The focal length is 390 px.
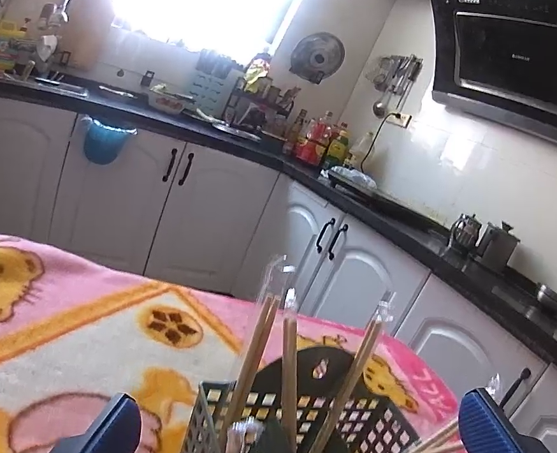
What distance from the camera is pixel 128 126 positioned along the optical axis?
1247 mm

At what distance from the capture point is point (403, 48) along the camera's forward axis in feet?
6.50

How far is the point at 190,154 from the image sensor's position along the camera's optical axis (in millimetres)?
1398

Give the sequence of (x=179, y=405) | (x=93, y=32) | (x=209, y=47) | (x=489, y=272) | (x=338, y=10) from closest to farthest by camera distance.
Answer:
(x=179, y=405) < (x=489, y=272) < (x=93, y=32) < (x=209, y=47) < (x=338, y=10)

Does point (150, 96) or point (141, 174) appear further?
point (150, 96)

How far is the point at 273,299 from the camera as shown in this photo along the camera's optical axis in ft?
0.82

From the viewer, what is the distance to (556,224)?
1153mm

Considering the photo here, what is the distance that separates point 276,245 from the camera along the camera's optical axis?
1541 mm

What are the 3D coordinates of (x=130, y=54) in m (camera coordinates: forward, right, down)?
(1.642, -0.690, -0.832)

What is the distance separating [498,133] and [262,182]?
1.01 meters

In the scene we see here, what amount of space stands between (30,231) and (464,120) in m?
1.81

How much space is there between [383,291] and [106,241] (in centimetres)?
100.0

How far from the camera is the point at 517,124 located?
1300 mm

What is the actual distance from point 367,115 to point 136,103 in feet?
3.92

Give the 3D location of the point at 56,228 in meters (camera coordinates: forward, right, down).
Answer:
(1.257, -0.796, -0.021)

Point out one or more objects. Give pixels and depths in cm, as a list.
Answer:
- pink cartoon blanket [27, 346]: 34.4 cm

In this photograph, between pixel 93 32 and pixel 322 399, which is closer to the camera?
pixel 322 399

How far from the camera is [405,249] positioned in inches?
40.52
